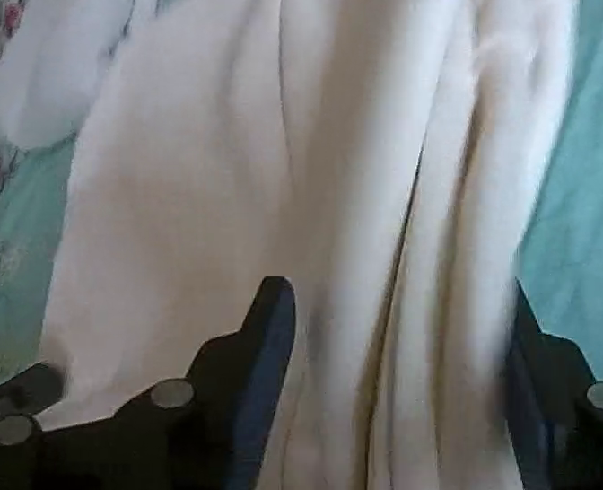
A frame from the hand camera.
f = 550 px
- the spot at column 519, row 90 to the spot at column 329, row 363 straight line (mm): 77
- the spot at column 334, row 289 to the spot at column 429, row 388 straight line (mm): 30
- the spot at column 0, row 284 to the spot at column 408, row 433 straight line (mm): 635
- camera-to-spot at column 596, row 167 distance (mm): 156
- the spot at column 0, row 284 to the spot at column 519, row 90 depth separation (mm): 492
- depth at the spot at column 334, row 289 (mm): 123
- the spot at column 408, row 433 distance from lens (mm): 110
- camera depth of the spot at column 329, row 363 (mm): 124
